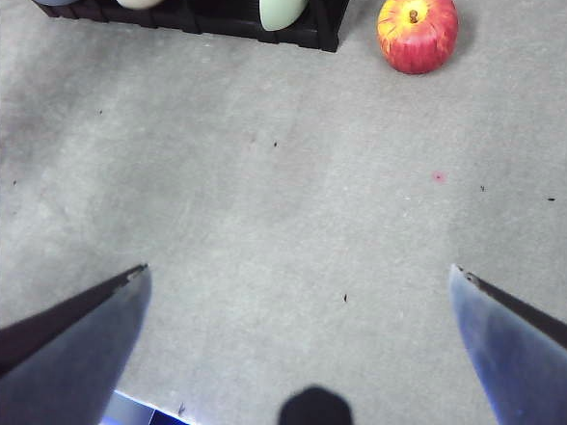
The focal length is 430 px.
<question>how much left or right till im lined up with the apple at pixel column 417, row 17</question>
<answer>Right 9.2 centimetres</answer>
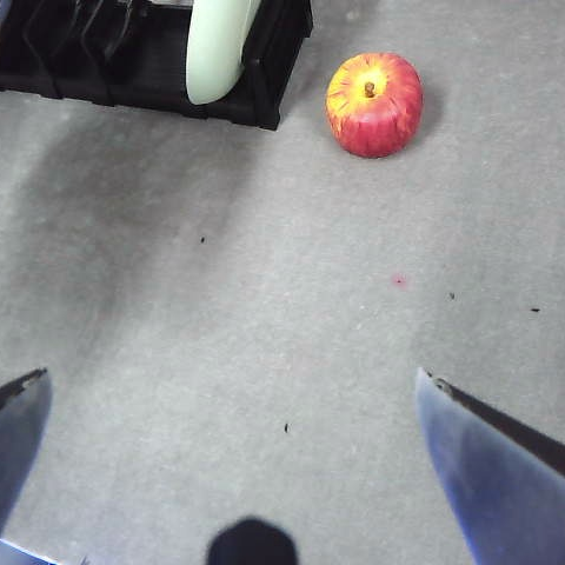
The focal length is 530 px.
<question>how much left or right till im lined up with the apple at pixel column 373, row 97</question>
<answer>Right 9.2 centimetres</answer>
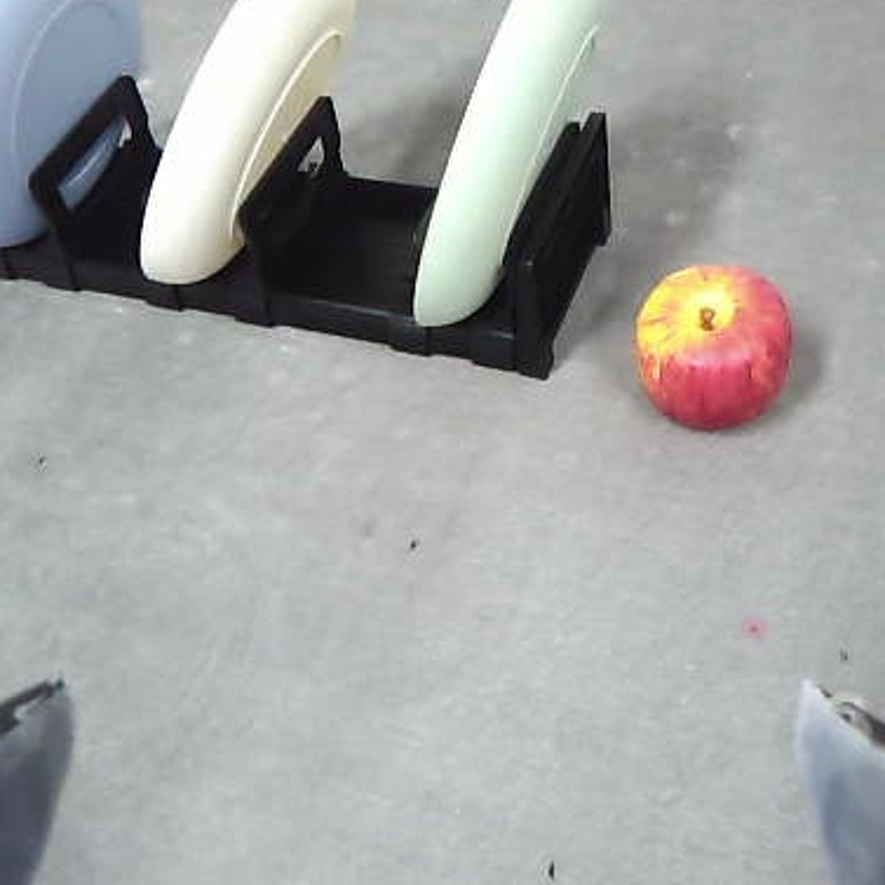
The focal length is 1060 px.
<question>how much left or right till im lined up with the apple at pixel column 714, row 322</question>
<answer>Right 11.5 centimetres</answer>
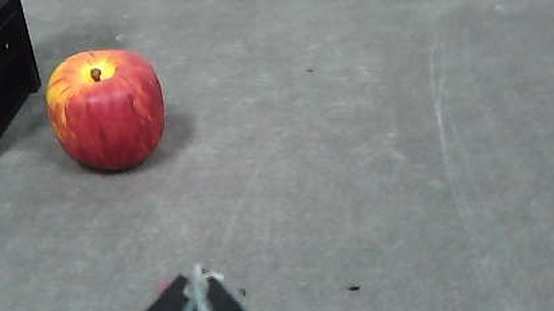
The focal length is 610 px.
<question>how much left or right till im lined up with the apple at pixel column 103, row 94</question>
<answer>Left 5.6 centimetres</answer>
